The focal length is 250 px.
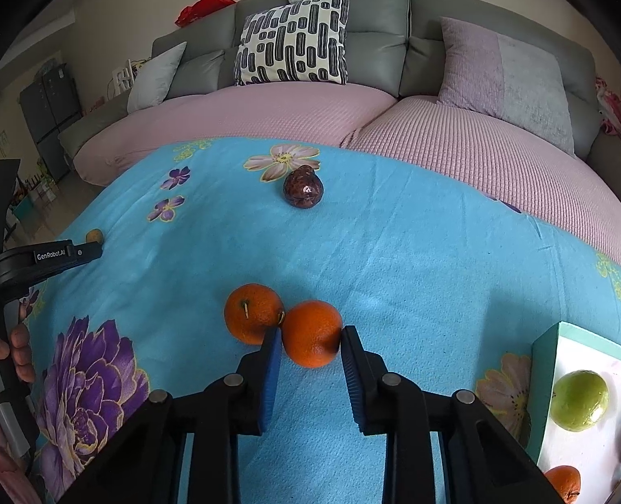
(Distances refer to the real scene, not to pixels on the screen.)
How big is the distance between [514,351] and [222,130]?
1.719 ft

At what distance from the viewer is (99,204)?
10.47 inches

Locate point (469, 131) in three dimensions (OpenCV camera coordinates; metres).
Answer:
(0.280, -0.219, 0.339)

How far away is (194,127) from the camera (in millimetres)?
458

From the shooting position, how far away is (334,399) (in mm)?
114

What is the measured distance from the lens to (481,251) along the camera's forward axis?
6.65 inches

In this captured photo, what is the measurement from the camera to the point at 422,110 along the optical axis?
423 mm

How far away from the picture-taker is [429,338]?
13.1 cm

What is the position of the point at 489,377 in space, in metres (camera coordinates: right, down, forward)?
(0.109, 0.073, 0.108)

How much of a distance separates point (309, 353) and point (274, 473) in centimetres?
6.8

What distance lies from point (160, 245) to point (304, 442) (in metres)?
0.197

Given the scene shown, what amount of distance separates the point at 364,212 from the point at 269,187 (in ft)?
0.325

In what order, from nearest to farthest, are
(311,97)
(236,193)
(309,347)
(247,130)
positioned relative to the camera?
(309,347) → (236,193) → (247,130) → (311,97)

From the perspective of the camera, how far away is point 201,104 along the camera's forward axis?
58.4 cm

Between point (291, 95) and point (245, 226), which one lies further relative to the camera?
point (291, 95)

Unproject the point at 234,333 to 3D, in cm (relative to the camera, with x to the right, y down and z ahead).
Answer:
(-4.3, 4.6, 13.2)

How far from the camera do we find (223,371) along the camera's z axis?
127 mm

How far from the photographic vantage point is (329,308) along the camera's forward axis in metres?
0.124

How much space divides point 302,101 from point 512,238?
47.3 centimetres

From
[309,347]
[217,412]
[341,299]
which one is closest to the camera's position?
[217,412]

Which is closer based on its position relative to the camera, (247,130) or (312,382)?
(312,382)

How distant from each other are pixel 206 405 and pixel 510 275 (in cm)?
21.4
